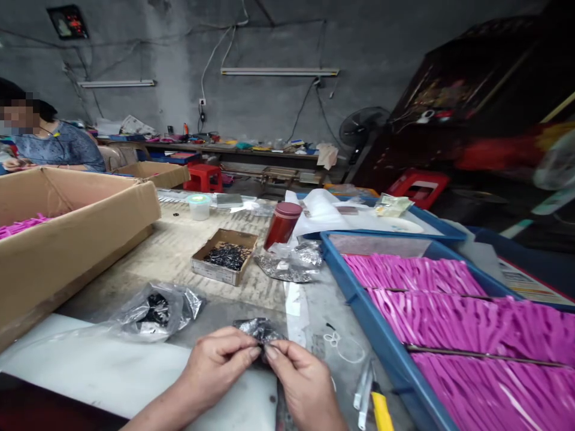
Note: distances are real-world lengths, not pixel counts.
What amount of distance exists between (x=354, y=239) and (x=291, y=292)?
0.266 meters

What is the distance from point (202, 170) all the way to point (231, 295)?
188.7 centimetres

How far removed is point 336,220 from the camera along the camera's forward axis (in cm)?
65.6

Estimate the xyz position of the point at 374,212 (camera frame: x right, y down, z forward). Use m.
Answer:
(0.310, -0.015, 0.864)

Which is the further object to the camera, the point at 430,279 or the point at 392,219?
the point at 392,219

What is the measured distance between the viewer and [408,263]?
509 millimetres

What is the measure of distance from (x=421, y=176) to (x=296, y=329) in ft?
8.443

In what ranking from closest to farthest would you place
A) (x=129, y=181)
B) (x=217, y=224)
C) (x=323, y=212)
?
(x=129, y=181)
(x=217, y=224)
(x=323, y=212)

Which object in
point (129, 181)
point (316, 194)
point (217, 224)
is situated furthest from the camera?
point (316, 194)

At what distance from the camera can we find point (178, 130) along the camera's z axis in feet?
8.715

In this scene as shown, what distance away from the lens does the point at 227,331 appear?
0.238 m

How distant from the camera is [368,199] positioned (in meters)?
0.884

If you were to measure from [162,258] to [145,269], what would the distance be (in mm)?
55

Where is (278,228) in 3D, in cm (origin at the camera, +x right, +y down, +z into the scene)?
(-2.5, 4.2, 48.0)

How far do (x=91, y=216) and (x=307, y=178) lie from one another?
2.754 m

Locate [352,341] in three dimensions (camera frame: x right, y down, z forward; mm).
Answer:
(104, 285, 367)

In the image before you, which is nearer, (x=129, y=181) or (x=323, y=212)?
(x=129, y=181)

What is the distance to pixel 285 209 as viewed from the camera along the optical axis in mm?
446

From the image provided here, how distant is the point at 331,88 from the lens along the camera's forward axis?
7.482 feet

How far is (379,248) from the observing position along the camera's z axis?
626 millimetres

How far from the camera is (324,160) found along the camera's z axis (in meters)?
2.321

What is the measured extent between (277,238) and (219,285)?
0.691 ft
